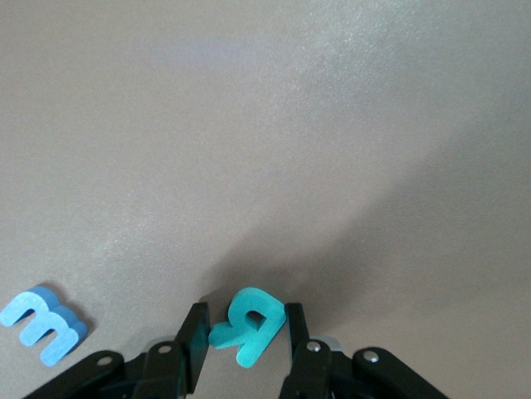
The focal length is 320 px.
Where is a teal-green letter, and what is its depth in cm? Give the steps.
Position in the image: (248, 325)
Opposite edges: (233, 346), (270, 295)
Size in pixels = sqrt((270 - 233)^2 + (346 - 295)^2) = 63 px
Actual size: about 2.9 cm
Distance = focal length * actual size / size in pixels = 320 * 2.9 / 63 = 14.7 cm
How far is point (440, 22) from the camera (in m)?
0.140
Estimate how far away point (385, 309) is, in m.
0.153
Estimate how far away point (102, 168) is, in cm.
15.3
